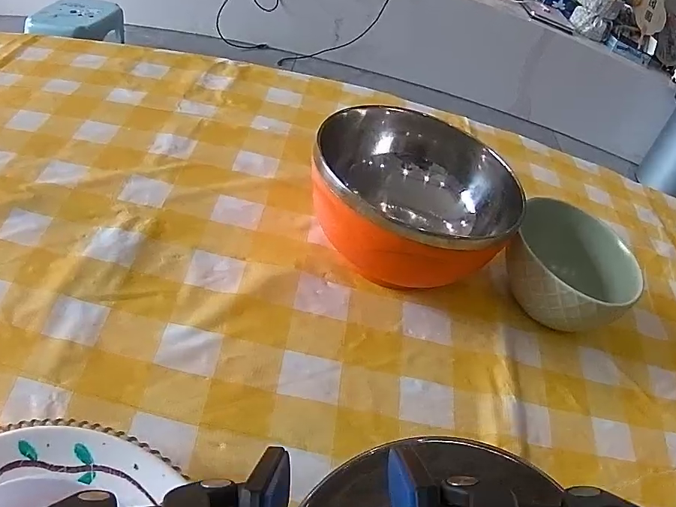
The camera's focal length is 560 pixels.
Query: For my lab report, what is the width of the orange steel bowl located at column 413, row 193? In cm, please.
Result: Best guess: 11 cm.
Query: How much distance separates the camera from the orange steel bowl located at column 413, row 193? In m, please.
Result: It's about 0.33 m away.
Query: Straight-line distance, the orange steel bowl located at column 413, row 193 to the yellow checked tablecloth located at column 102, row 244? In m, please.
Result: My estimate is 0.18 m.
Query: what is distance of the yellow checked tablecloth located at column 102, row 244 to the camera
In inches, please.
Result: I'd estimate 12 in.
